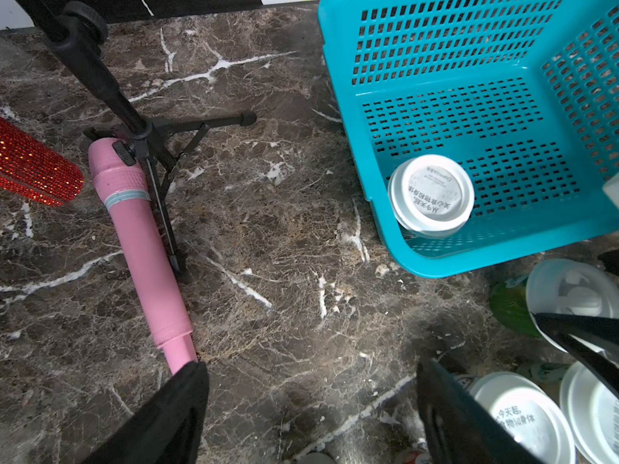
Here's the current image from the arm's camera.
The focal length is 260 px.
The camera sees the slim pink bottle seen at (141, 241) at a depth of 245 millimeters.
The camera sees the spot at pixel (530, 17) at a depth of 301 millimeters.
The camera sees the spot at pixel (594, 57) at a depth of 298 millimeters.
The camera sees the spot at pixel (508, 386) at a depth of 191 millimeters.
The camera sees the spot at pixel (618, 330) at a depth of 146 millimeters.
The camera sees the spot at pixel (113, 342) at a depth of 253 millimeters.
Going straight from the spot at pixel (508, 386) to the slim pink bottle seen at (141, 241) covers 322 millimeters.
